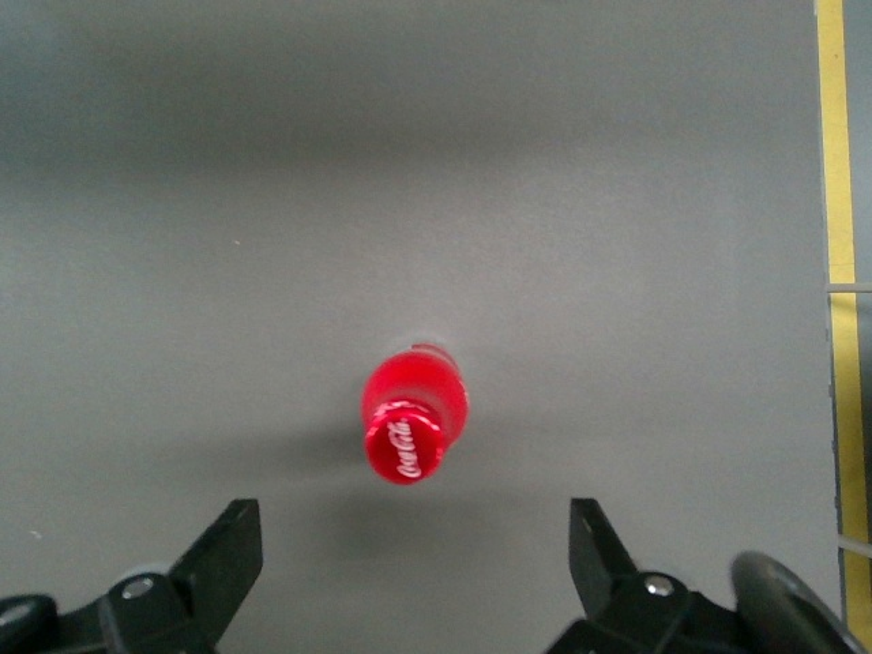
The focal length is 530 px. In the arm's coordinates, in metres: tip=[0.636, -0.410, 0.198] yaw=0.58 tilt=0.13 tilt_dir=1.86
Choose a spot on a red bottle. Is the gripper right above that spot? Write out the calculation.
Red bottle: at (413, 405)
Going straight down, the gripper lands at: (419, 405)
Gap right in the image: about 0.002 m
Gap up in the image: about 0.029 m
Image right, in the arm's axes = (cos(yaw), sin(yaw)) = (cos(0.58), sin(0.58)) = (0.836, 0.548)
Image up, in the arm's axes = (-sin(yaw), cos(yaw)) = (-0.548, 0.836)
Move = gap right * image right + gap up * image up = 0.002 * (0.836, 0.548) + 0.029 * (-0.548, 0.836) = (-0.014, 0.025) m
Target = tip + move = (0.636, -0.410) + (-0.014, 0.025) = (0.622, -0.385) m
Distance to move = sqrt((-0.014)^2 + 0.025^2) = 0.029 m
Lined up (within 0.02 m)? 0.029 >= 0.02, so no
